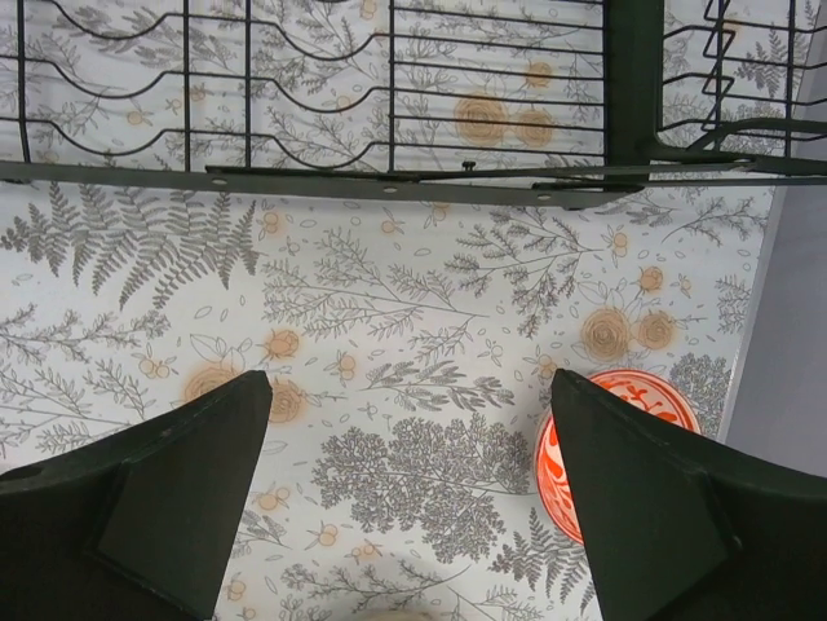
range to the rack located at (324, 91) from gripper tips: 26.6cm
the red-orange bowl located at (556, 489) sideways distance from gripper: Right: 9.8cm
the red-orange bowl located at (556, 489) distance from viewpoint: 34.3cm
